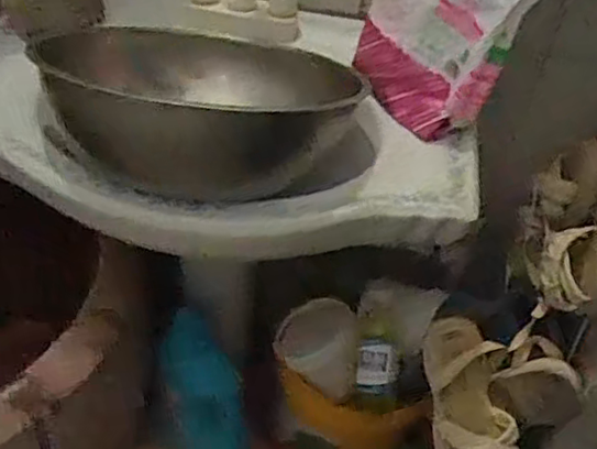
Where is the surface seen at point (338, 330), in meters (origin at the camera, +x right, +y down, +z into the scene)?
(0.057, 0.153, 1.018)

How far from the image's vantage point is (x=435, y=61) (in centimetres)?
77.9

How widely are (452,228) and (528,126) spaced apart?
11.74 inches

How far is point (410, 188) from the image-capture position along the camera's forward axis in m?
0.748

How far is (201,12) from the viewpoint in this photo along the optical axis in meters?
0.896

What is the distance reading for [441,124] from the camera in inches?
31.03

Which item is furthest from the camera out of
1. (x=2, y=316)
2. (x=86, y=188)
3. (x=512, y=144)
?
(x=2, y=316)

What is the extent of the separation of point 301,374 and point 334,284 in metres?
0.170

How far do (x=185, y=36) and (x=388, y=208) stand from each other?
13.59 inches

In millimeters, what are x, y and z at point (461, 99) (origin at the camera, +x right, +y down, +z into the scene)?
(173, -132, 770)

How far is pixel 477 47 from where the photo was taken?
0.735 metres

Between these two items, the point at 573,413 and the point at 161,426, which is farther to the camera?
the point at 161,426

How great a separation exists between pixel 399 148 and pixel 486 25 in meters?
0.148

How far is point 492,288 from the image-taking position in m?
1.037

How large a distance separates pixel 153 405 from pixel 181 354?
12.4 cm

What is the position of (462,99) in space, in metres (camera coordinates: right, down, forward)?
(0.174, -0.132, 0.770)

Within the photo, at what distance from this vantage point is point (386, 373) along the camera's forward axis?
99.0 centimetres

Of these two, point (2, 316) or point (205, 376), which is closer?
point (205, 376)

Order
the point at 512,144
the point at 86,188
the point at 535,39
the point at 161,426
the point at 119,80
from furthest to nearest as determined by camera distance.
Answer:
the point at 161,426 > the point at 512,144 > the point at 535,39 > the point at 119,80 > the point at 86,188

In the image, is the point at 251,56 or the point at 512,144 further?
the point at 512,144

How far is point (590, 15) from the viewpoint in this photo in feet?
2.873

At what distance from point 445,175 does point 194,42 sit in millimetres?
347

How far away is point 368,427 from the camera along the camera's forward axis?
104.3 cm
